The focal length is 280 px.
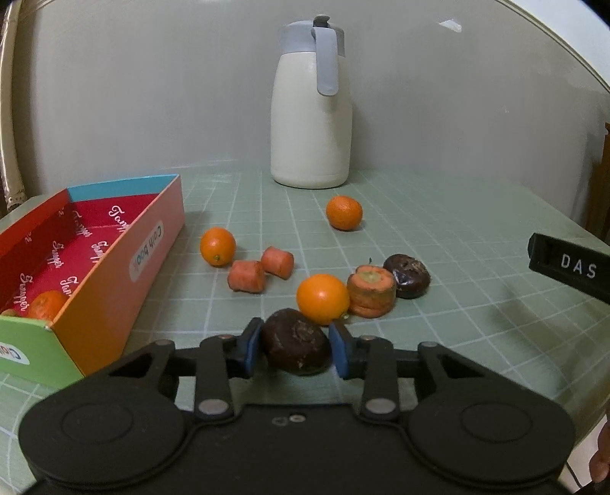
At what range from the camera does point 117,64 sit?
39.0 centimetres

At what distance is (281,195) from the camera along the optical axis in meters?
0.39

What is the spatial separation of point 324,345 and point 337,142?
340 millimetres

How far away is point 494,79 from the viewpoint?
46.6cm

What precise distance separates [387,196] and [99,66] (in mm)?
633

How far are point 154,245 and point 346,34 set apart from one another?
0.52 meters

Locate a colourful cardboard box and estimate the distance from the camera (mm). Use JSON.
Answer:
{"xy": [114, 274], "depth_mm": 142}

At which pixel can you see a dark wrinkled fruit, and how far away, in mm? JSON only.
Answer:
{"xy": [295, 345], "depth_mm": 130}

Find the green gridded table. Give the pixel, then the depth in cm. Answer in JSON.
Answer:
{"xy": [438, 213], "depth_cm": 36.0}

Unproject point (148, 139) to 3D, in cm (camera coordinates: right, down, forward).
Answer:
(-30.5, -23.8, 48.5)

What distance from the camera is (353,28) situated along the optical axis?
41.5 cm

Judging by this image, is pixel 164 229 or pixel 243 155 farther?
pixel 243 155

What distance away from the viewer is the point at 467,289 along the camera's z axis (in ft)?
0.70

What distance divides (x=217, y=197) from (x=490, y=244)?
366 mm

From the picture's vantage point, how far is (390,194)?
1.369 feet

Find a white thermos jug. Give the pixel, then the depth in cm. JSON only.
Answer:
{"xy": [310, 114], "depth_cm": 36.0}

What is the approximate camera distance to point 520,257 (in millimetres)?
261

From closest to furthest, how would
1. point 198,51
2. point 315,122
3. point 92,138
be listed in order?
1. point 315,122
2. point 198,51
3. point 92,138

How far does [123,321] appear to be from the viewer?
15.1cm

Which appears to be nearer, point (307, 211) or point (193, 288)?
point (193, 288)

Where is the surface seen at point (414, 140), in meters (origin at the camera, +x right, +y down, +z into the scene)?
(0.249, -0.251, 0.541)
